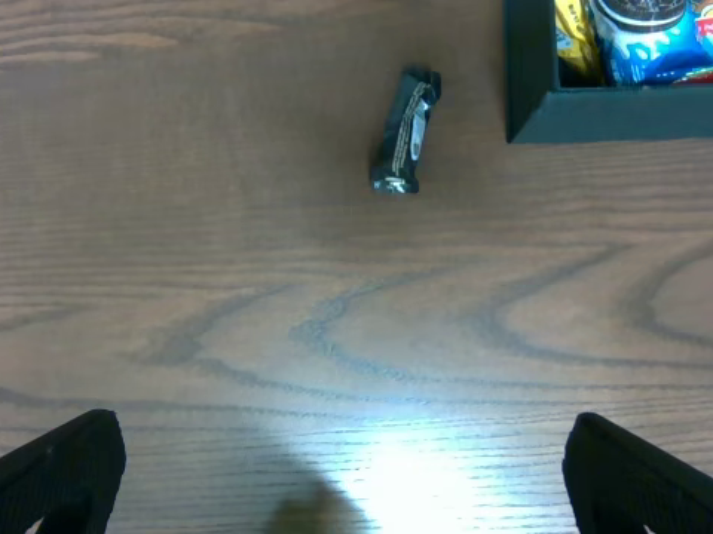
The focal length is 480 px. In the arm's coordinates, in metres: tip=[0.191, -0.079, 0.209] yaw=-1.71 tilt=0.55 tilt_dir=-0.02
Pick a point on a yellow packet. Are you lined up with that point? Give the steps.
Yellow packet: pixel (578, 51)
Spot straight below the gripper: (363, 351)
Gap right in the picture ≈ 0.124 m
Gap up in the picture ≈ 0.176 m
Picture right, in the arm's axes = (cos(yaw), sin(yaw)) = (cos(-1.71), sin(-1.71)) = (-0.139, -0.990)
Picture up, in the arm's axes = (-sin(yaw), cos(yaw)) = (0.990, -0.139)
Move = gap right × picture right + gap up × picture up = 0.124 × (-0.139, -0.990) + 0.176 × (0.990, -0.139) = (0.157, -0.147) m
Goal = tip + move = (0.191, -0.079) + (0.157, -0.147) = (0.348, -0.226) m
Length of the move = √(0.157² + (-0.147)²) = 0.215 m
Lined up (within 0.02 m)? 0.215 ≥ 0.02, so no
